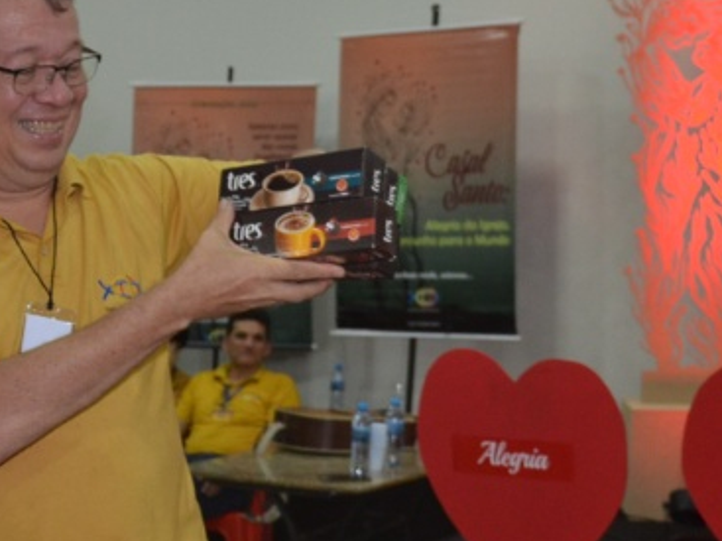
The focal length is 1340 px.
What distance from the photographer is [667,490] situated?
17.6 ft

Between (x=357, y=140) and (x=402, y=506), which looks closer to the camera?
(x=402, y=506)

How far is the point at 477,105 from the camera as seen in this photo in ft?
20.2

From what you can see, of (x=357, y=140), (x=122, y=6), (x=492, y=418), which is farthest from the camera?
(x=122, y=6)

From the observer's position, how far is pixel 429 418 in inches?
100

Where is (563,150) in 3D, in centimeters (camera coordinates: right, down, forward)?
(97, -57, 638)

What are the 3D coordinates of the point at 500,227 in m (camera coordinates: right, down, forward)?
(0.63, -0.20, 6.08)

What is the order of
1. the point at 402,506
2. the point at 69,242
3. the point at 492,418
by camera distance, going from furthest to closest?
the point at 402,506 → the point at 492,418 → the point at 69,242

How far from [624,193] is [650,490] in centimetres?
145

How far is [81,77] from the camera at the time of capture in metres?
1.70

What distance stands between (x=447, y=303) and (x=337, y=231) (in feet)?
15.3

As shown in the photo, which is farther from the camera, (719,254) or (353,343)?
(353,343)

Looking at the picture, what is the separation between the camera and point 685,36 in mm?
5835

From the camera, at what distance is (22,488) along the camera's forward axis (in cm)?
156

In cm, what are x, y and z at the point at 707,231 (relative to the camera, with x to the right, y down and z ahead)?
(149, -16, 568)

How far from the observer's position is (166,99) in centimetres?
725

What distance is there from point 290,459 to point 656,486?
1479 millimetres

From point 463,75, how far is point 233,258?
4763 millimetres

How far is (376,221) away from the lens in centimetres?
159

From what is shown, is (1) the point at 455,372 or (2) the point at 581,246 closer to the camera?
(1) the point at 455,372

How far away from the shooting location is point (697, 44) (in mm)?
5762

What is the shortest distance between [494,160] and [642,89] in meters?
0.75

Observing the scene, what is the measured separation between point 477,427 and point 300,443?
2.85 metres
